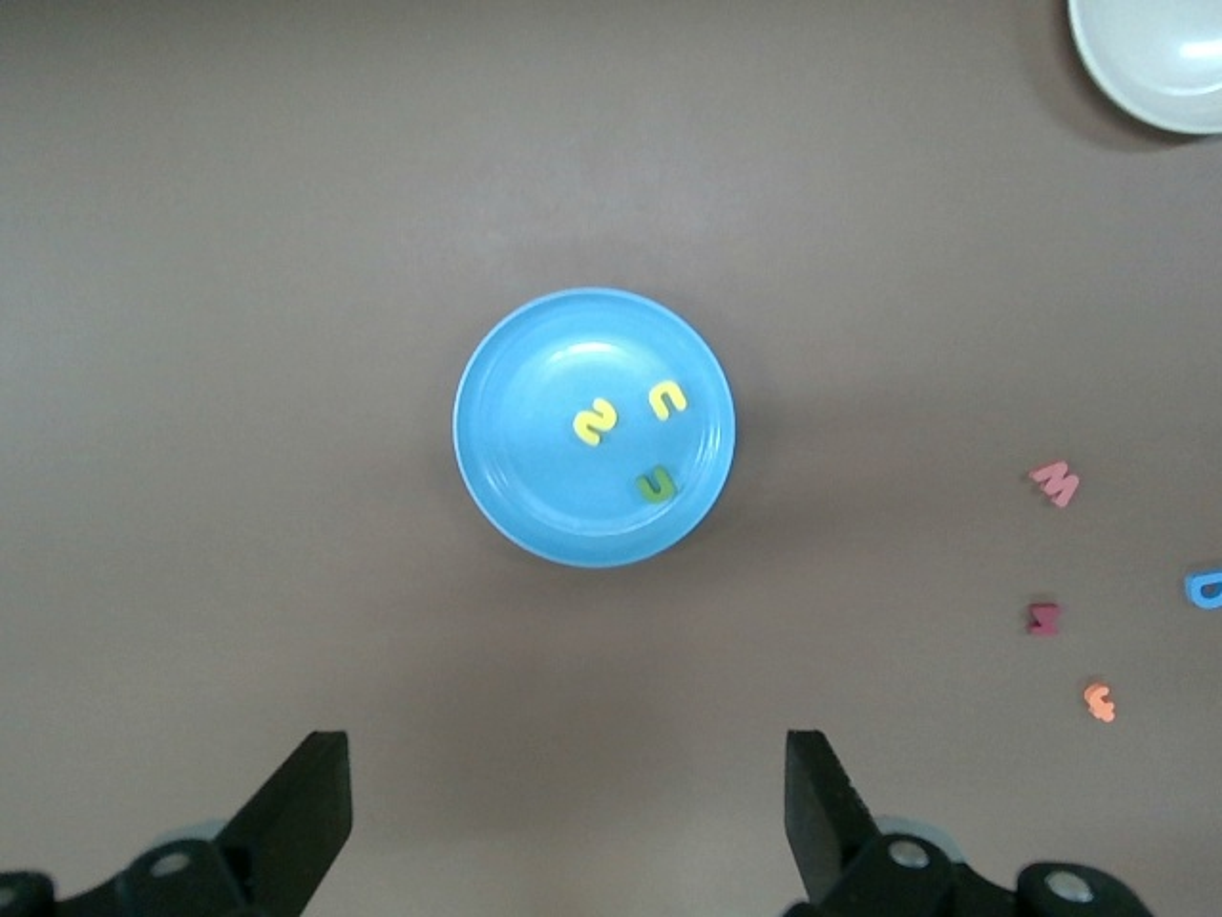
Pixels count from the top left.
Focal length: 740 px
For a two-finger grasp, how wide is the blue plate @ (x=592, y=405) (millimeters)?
197
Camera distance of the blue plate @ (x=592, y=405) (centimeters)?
53.1
